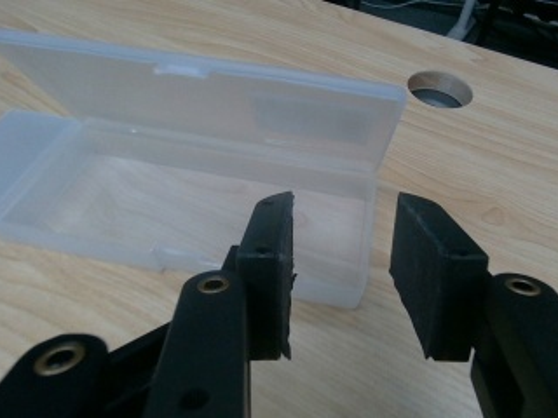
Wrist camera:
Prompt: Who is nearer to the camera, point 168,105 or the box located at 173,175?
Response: Point 168,105

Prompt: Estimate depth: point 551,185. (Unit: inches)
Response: About 8.6 in

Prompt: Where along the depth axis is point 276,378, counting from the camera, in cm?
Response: About 15.4 cm

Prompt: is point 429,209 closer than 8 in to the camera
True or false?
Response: True

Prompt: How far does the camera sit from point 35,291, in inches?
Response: About 7.1 in

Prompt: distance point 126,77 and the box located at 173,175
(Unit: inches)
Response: About 2.8 in

